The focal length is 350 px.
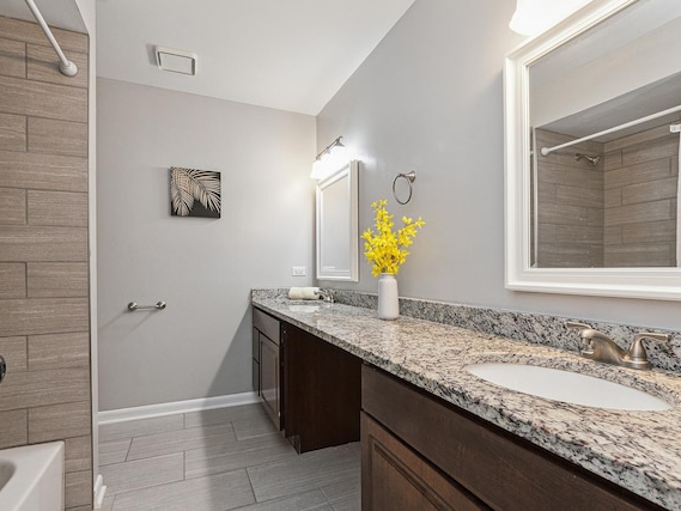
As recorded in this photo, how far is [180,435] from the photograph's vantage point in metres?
2.24

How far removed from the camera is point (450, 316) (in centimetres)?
152

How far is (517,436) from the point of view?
0.60m

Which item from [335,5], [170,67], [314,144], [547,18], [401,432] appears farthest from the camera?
[314,144]

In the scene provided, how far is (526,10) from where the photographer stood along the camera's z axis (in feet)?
3.71

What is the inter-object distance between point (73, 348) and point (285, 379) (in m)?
1.01

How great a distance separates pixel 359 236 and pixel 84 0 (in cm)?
180

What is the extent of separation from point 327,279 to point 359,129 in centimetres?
113

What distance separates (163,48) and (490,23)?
1.86 meters

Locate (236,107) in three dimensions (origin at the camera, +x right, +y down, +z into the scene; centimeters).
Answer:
(-84, -119, 283)

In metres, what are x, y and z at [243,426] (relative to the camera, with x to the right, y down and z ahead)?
(-0.65, 1.15, 2.36)

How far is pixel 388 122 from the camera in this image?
81.0 inches

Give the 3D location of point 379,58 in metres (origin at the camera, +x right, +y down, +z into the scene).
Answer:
(0.23, -1.18, 2.13)

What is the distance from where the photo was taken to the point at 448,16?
160 cm

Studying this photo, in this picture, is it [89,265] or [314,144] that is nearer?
[89,265]

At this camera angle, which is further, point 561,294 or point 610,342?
point 561,294

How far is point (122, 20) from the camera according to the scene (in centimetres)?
191

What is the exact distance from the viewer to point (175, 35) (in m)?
2.04

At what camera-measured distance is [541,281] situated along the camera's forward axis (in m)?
1.18

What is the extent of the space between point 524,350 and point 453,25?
138cm

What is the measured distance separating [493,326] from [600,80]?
83 centimetres

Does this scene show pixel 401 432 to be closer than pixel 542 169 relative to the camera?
Yes

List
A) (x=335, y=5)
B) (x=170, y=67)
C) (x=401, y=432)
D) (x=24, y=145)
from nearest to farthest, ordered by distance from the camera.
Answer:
1. (x=401, y=432)
2. (x=24, y=145)
3. (x=335, y=5)
4. (x=170, y=67)
